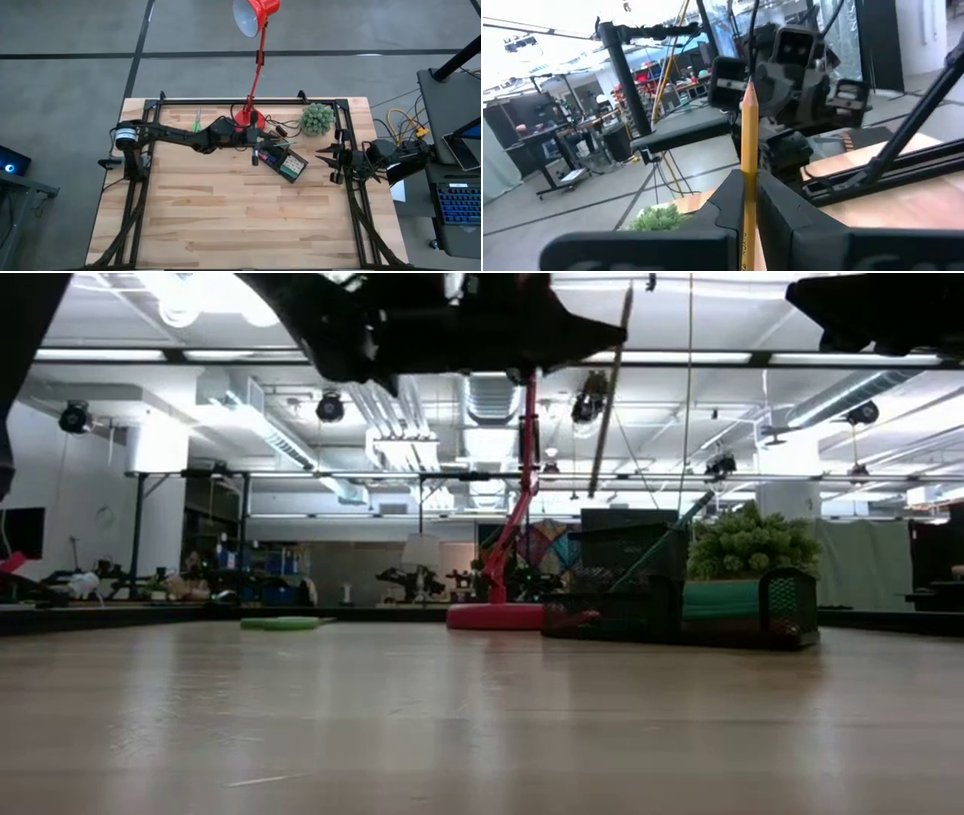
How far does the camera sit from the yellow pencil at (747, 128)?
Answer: ~0.10 m
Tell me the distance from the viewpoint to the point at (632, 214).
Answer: ~2.46 m
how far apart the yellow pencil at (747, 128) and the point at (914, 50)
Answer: ~4.42 m
